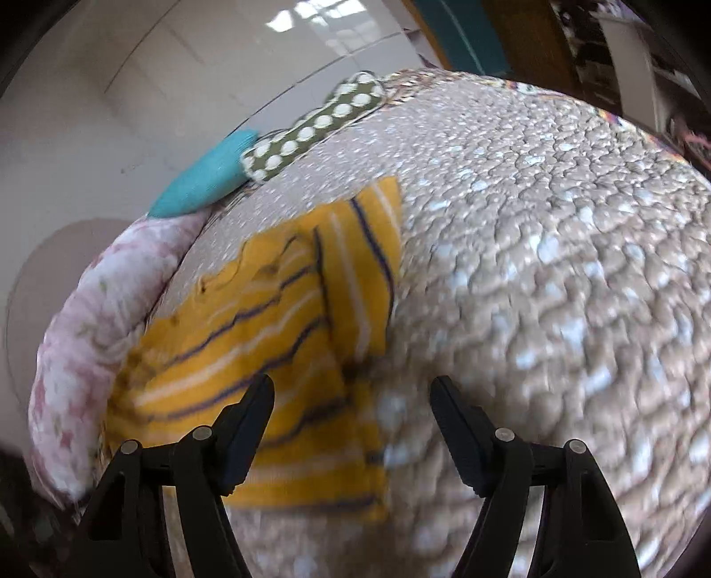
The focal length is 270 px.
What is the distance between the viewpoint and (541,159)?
155 millimetres

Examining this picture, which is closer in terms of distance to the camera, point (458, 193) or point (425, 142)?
point (458, 193)

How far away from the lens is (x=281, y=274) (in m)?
0.177

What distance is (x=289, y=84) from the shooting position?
1434 mm

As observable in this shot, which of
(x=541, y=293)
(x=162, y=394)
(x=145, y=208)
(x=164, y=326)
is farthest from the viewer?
(x=145, y=208)

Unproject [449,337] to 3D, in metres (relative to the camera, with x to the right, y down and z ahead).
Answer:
(0.048, 0.016, 0.128)

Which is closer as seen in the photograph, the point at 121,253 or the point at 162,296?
the point at 121,253

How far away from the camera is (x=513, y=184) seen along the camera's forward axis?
15.9cm

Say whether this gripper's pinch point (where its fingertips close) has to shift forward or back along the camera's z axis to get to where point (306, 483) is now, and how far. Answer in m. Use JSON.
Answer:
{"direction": "back", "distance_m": 0.030}

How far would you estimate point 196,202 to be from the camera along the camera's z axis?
2.262ft

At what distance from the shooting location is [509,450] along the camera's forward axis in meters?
0.060

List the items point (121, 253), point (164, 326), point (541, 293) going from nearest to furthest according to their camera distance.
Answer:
point (541, 293) < point (164, 326) < point (121, 253)

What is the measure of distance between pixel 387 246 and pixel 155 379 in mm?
206

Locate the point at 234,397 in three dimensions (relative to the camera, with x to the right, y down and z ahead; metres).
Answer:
(-0.073, 0.057, 0.152)

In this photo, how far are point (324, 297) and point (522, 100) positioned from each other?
36.1 cm

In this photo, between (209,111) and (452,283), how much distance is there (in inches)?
89.63

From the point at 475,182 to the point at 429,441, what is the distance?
0.609 ft

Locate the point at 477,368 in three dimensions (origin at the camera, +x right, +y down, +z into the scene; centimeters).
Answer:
(5.6, 2.9, 11.1)

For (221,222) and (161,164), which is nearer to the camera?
(221,222)

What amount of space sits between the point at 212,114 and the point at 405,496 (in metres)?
2.343

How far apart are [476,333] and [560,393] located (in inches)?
2.01

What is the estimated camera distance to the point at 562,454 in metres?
0.055

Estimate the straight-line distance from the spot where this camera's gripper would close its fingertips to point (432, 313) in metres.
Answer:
0.054

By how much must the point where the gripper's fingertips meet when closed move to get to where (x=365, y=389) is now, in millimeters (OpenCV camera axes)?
(6, 6, 4)

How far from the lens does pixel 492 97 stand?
0.271m

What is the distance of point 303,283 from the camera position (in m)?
0.158

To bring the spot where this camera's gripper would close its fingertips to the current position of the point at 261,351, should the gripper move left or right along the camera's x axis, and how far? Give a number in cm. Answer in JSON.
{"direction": "left", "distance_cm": 5.3}
